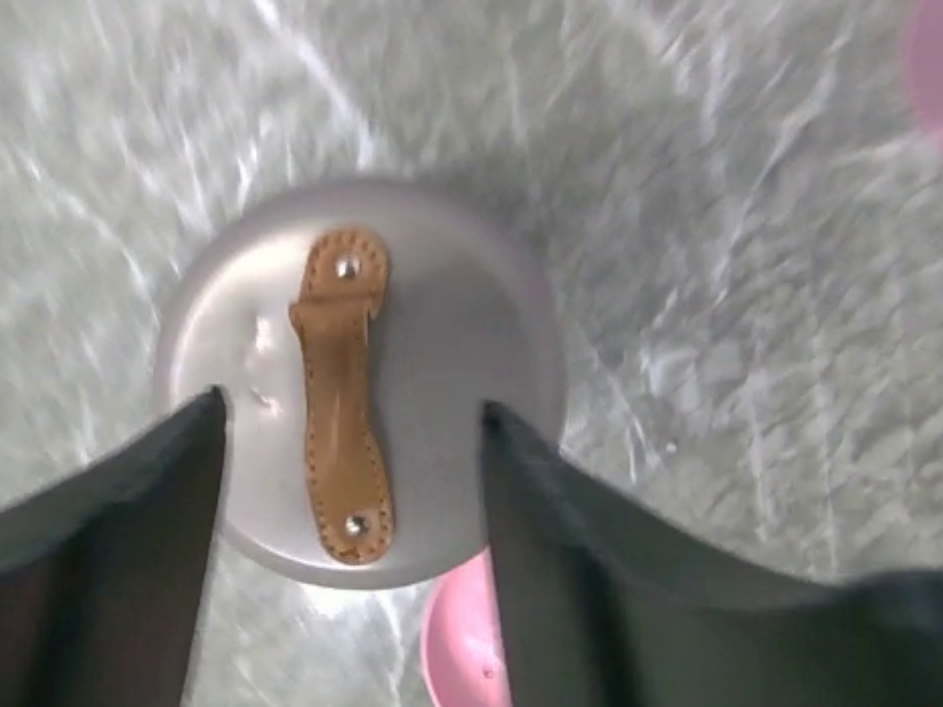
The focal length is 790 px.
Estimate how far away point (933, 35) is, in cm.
31.4
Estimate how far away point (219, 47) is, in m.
0.35
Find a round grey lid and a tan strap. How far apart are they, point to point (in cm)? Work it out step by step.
Round grey lid: pixel (465, 326), depth: about 19.1 cm
Tan strap: pixel (344, 279), depth: about 18.7 cm
Offset across the image: about 3.1 cm
Depth offset = 19.1 - 18.7 = 0.4 cm
Distance = sqrt(offset across the image^2 + depth offset^2) = sqrt(3.1^2 + 0.4^2) = 3.1 cm
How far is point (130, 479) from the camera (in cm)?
10.2
